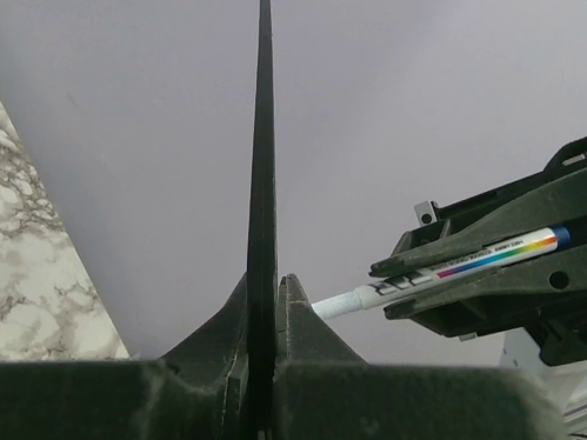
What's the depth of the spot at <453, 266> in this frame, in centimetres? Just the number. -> 19.2
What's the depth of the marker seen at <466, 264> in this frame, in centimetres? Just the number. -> 19.4
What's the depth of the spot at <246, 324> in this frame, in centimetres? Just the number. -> 9.8
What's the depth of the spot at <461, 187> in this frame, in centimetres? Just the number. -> 69.1
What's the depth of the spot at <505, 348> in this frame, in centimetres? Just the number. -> 42.3
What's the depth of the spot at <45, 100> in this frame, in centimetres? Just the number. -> 69.7
